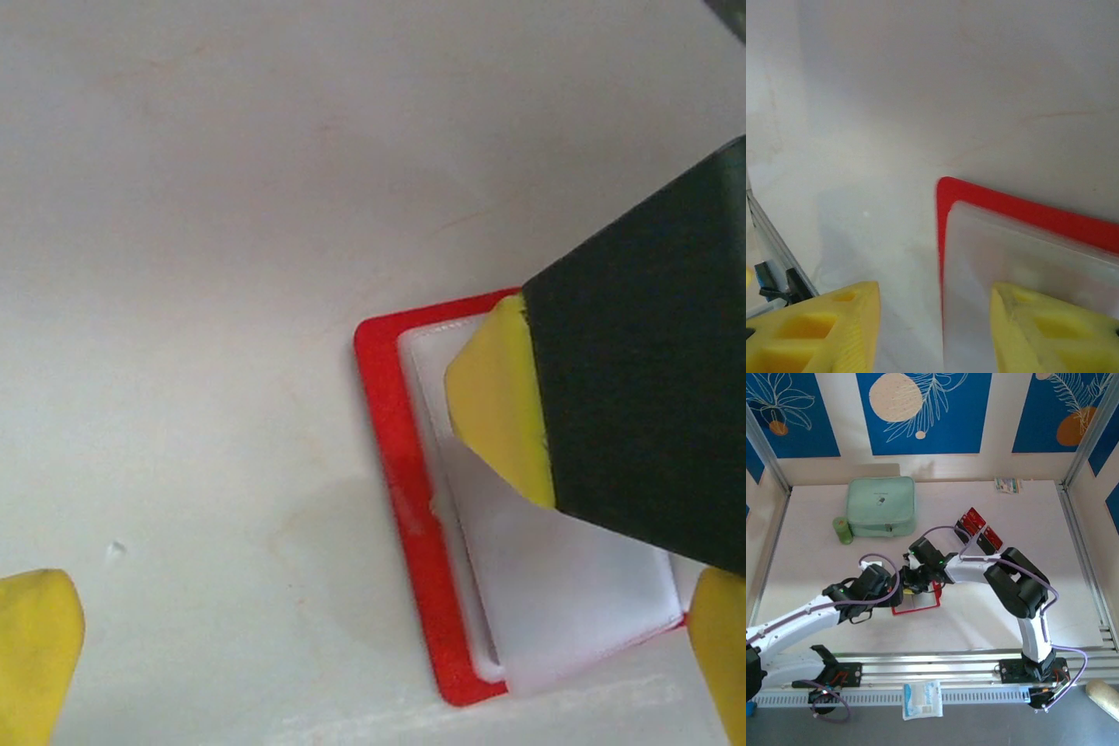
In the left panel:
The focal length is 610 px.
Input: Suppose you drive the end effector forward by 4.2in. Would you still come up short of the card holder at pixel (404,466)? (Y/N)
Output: N
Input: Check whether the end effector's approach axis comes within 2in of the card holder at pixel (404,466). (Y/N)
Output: Y
